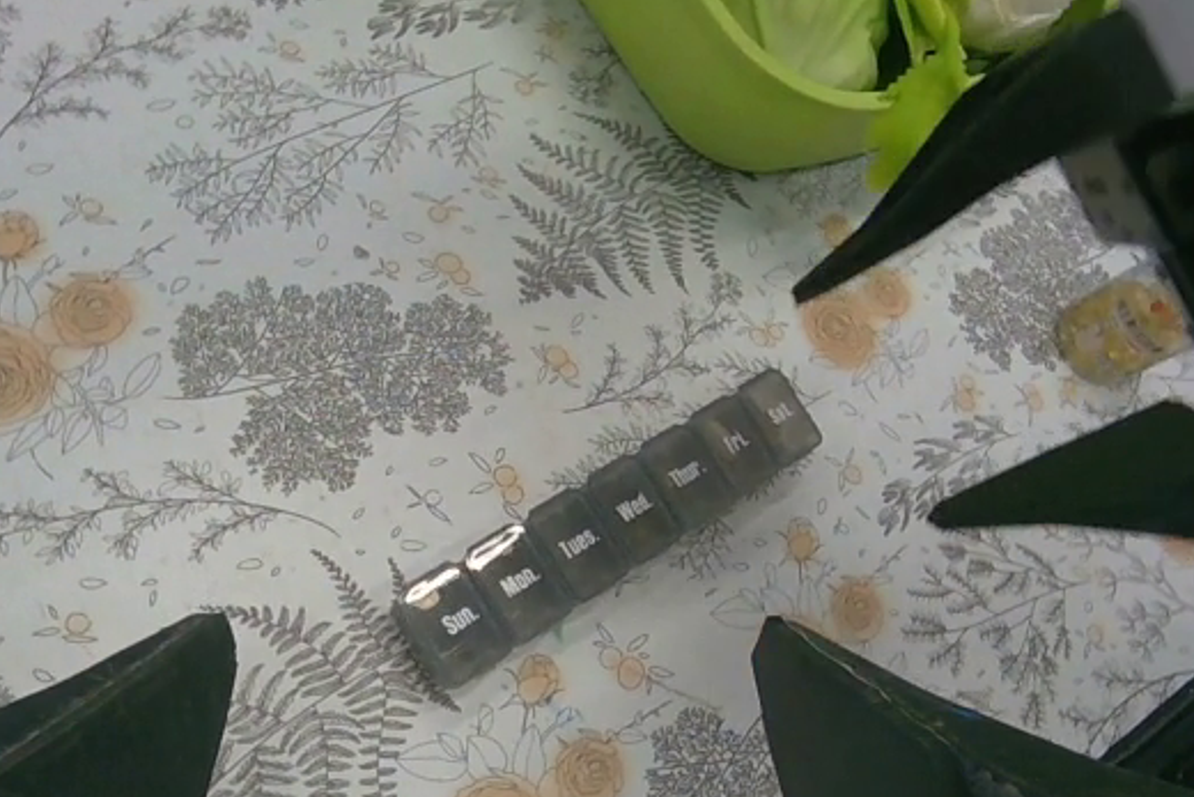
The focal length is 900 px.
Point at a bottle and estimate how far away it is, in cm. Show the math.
Pixel: (1130, 322)
Endpoints: (1100, 287), (1142, 371)
Size in pixels = √((1142 − 1100)² + (371 − 287)²) = 94 px
Real size ≈ 4.9 cm
Distance from the camera = focal length × real size ÷ size in pixels = 900 × 4.9 ÷ 94 = 46.9 cm
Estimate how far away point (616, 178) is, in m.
0.42
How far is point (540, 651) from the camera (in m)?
0.34
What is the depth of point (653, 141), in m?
0.43
